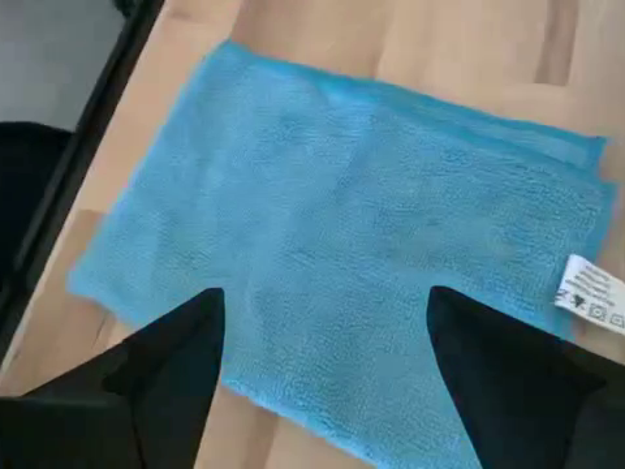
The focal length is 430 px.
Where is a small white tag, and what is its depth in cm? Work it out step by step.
Position in the image: (597, 296)
Opposite edges: (588, 321), (610, 275)
Apparent size = sqrt((610 - 588)**2 + (321 - 275)**2) = 51 px
Real size ~ 2.0 cm
Depth = focal length * real size / apparent size = 430 * 2.0 / 51 = 16.9 cm
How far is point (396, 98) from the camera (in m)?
0.20
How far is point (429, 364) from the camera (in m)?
0.16
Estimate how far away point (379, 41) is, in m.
0.21
